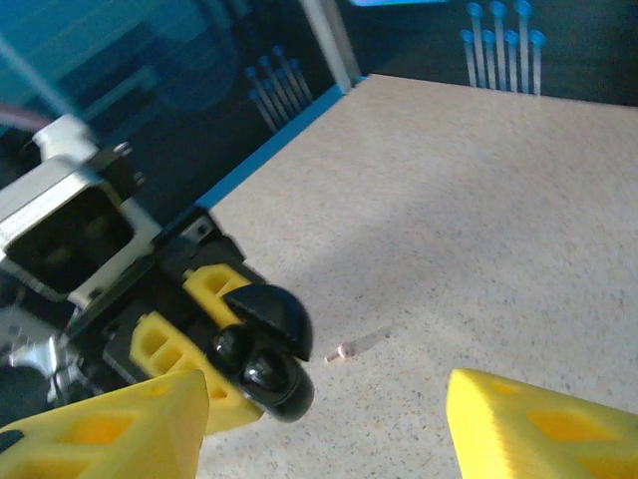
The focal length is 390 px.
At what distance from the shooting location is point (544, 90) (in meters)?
0.561

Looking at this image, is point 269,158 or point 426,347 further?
point 269,158

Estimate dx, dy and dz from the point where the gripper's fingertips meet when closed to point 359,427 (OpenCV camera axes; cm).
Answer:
(3.6, 14.1, 27.8)

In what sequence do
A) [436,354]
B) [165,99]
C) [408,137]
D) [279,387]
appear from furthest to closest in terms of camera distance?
[165,99] → [408,137] → [436,354] → [279,387]

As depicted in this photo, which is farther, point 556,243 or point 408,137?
point 408,137

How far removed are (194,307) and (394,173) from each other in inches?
17.59

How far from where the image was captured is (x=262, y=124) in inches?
32.73

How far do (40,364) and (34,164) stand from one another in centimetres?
37.5

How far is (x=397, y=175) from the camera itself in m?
0.587

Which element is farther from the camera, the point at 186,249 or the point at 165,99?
the point at 165,99

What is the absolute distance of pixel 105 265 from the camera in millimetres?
183

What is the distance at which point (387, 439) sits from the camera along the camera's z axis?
1.160 feet

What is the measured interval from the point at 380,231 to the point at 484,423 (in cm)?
45.9

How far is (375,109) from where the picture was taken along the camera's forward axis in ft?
2.417

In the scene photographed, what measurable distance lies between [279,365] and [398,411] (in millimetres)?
271

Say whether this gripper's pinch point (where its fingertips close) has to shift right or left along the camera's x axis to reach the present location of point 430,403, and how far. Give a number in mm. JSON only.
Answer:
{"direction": "right", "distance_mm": 100}

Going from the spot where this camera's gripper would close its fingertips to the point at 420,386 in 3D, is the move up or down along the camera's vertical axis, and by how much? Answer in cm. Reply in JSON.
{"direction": "down", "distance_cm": 10.2}

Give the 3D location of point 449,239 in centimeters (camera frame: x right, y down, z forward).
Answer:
(15.5, -0.4, 47.1)

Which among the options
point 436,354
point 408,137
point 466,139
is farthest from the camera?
point 408,137

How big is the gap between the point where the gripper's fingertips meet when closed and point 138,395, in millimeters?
41

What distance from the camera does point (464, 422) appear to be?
3.27 inches

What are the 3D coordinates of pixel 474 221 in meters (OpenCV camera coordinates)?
(0.186, -0.027, 0.473)

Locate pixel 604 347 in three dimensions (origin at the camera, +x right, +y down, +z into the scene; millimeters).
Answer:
(243, 89, 330)

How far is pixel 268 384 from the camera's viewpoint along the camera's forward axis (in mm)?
135

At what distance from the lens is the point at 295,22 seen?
0.787 m

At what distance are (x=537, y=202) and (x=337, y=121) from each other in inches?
16.79

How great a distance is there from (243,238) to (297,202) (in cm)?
10.6
